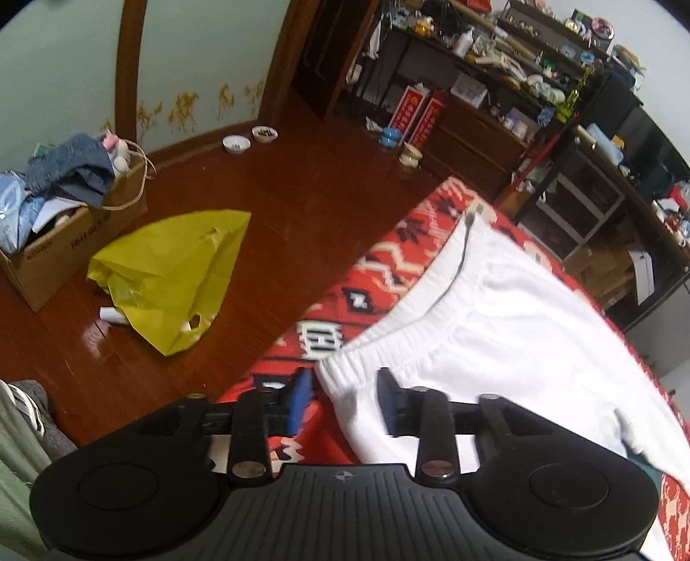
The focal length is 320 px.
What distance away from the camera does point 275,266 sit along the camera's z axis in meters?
0.916

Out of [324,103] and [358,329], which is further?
[324,103]

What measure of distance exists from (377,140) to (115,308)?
1.696 metres

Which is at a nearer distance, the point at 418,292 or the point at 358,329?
the point at 358,329

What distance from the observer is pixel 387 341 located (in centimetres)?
22.4

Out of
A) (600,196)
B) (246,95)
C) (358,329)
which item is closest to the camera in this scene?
(358,329)

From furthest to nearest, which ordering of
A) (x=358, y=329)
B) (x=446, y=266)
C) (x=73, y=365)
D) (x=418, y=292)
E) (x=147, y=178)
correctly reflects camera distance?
(x=147, y=178) > (x=73, y=365) > (x=446, y=266) > (x=418, y=292) > (x=358, y=329)

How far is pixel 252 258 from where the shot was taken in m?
0.901

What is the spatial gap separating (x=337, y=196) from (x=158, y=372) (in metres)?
0.929

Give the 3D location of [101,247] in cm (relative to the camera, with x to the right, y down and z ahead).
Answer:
(-69.4, -15.3, 70.9)

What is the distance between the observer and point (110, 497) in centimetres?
4.1

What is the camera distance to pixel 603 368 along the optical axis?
344mm

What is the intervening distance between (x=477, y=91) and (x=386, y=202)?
0.862 meters

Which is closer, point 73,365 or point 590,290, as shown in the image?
point 73,365

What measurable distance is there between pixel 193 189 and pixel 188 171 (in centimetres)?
12.6

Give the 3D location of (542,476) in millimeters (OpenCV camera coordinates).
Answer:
(42, 37, 51)

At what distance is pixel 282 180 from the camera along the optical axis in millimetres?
1184

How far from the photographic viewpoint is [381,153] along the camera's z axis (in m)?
1.648

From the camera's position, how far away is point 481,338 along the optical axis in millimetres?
277

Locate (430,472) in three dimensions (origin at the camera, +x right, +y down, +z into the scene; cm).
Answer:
(1.8, 3.7, 6.0)

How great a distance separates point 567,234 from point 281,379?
202.3 cm

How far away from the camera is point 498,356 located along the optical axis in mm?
275

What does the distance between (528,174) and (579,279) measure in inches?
26.34
